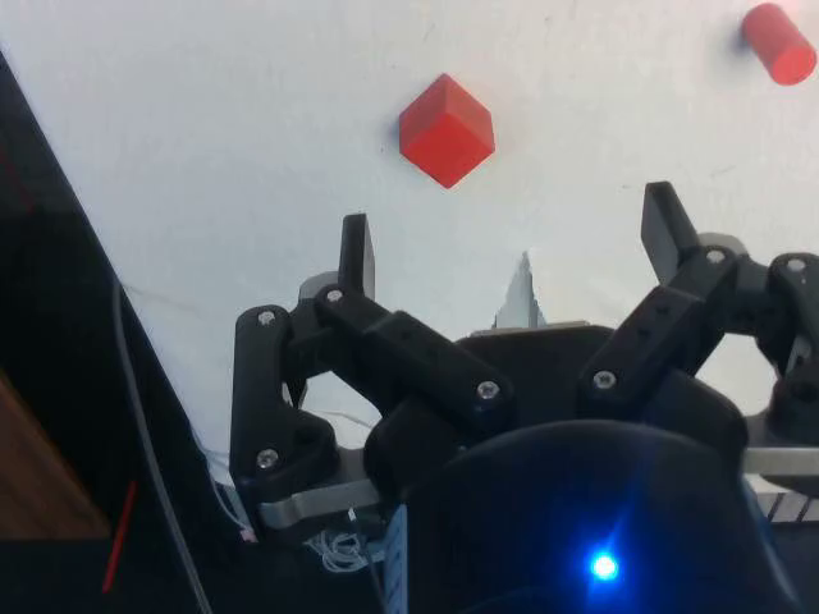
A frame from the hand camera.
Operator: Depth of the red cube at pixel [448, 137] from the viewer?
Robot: 54.4 cm
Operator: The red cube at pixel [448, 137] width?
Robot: 6.7 cm
